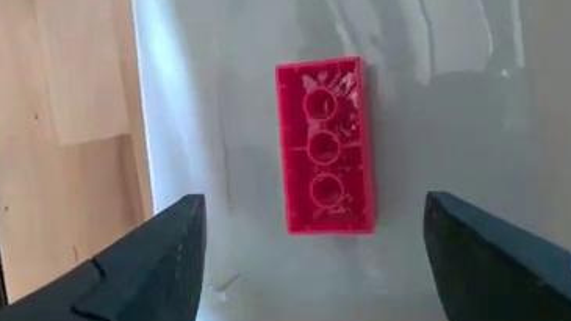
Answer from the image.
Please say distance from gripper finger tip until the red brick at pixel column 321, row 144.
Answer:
The red brick at pixel column 321, row 144 lies roughly 0.084 meters from the fingertips.
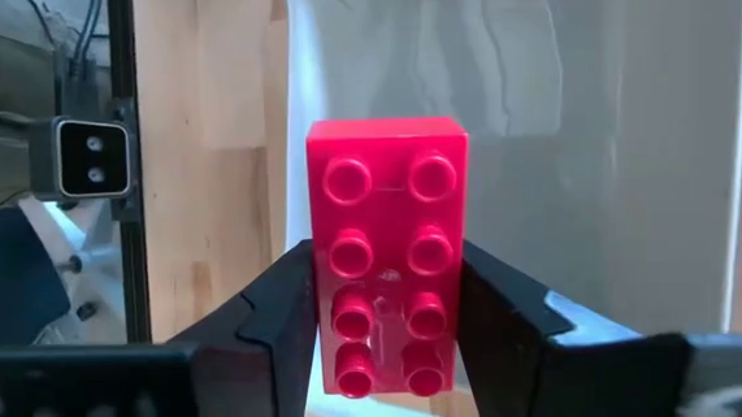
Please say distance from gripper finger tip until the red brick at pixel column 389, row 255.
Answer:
The red brick at pixel column 389, row 255 lies roughly 0.020 meters from the fingertips.
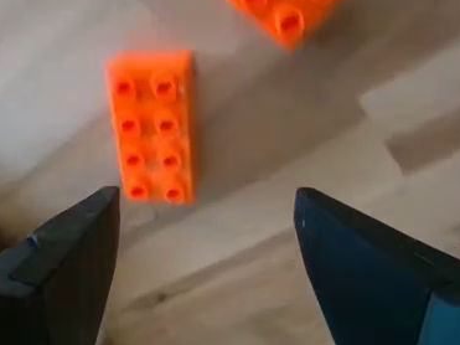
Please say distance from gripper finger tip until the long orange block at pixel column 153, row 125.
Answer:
The long orange block at pixel column 153, row 125 lies roughly 0.067 meters from the fingertips.
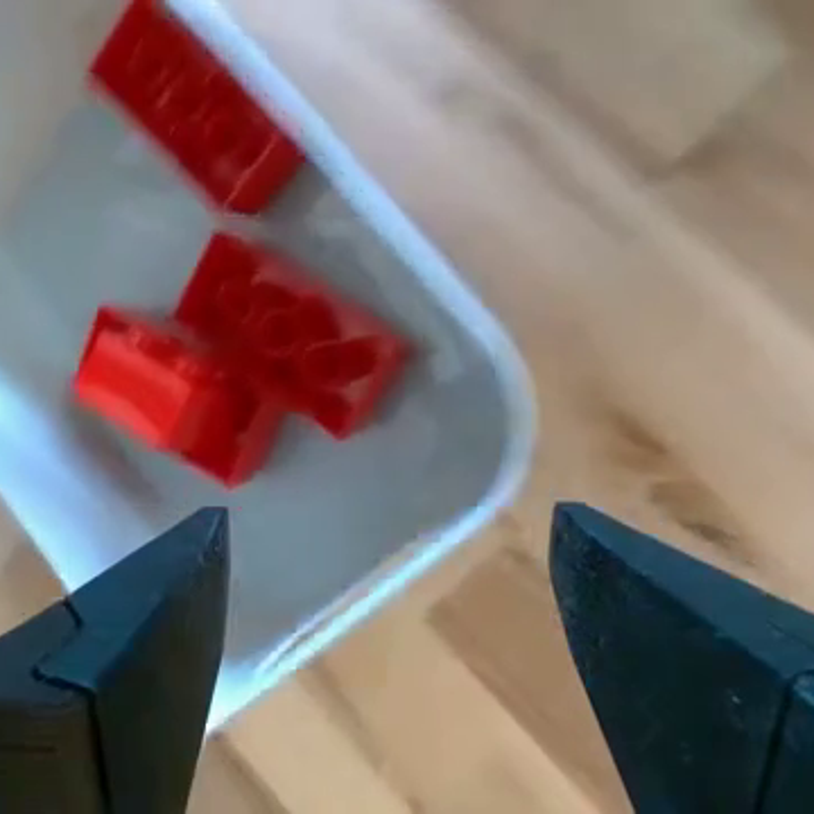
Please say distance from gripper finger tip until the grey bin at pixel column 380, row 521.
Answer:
The grey bin at pixel column 380, row 521 lies roughly 0.119 meters from the fingertips.
